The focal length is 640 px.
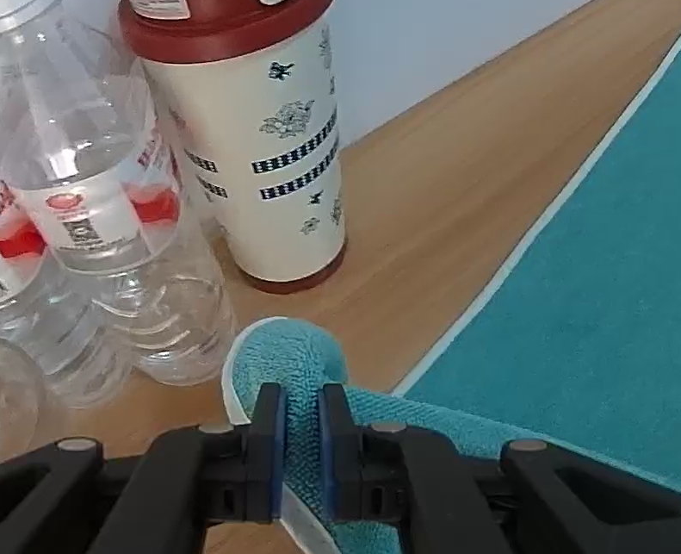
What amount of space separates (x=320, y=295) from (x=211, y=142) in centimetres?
12.5

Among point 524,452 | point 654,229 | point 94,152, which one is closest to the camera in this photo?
point 524,452

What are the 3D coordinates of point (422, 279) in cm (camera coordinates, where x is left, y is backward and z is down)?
(-4.5, -35.2, 0.2)

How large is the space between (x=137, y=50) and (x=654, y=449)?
0.28 m

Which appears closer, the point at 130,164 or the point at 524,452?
the point at 524,452

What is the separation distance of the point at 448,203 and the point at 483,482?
30.1 cm

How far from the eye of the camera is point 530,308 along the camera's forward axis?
327 mm

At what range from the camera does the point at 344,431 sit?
0.11 metres

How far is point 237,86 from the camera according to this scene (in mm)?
231

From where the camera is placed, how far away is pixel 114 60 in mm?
203

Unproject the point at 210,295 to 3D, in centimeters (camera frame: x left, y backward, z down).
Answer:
(6.2, -30.7, 0.9)

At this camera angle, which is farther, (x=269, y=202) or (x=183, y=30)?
(x=269, y=202)

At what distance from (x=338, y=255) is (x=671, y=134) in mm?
233

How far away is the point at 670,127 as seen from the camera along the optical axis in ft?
1.25

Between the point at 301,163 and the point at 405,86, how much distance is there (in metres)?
0.17

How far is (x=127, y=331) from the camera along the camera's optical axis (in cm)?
27.8

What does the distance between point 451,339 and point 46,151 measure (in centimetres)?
21.3

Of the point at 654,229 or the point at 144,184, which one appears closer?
the point at 144,184

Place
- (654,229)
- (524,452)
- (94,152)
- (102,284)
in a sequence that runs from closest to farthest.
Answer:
(524,452)
(94,152)
(102,284)
(654,229)

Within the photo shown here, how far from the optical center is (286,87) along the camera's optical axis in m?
0.24

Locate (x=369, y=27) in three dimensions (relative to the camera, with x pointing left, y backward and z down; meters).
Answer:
(-0.018, -0.363, -0.147)

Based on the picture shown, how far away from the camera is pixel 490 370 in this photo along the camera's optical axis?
12.26 inches

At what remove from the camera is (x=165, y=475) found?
0.275 ft
